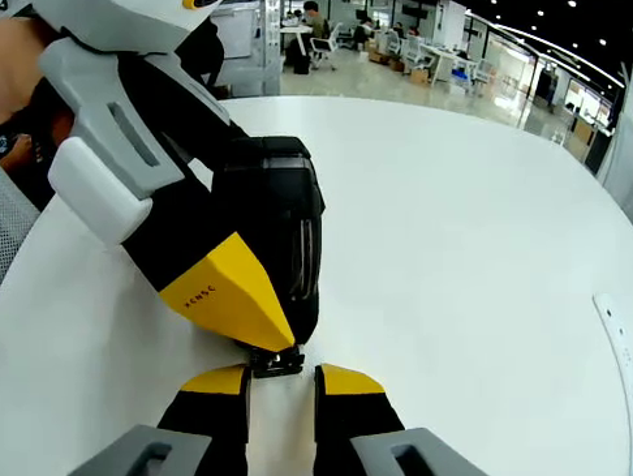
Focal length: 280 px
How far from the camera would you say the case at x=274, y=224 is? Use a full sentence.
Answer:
Measured from the camera, the case at x=274, y=224 is 9.5 centimeters away.
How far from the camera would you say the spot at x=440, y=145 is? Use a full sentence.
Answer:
Measured from the camera, the spot at x=440, y=145 is 34.0 centimeters away.
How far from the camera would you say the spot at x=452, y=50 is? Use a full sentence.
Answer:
Measured from the camera, the spot at x=452, y=50 is 366.8 centimeters away.
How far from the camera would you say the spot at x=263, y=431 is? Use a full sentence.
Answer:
Measured from the camera, the spot at x=263, y=431 is 10.4 centimeters away.
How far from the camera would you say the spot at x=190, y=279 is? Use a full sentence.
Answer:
Measured from the camera, the spot at x=190, y=279 is 7.6 centimeters away.
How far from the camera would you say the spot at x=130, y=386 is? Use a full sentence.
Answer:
Measured from the camera, the spot at x=130, y=386 is 10.5 centimeters away.
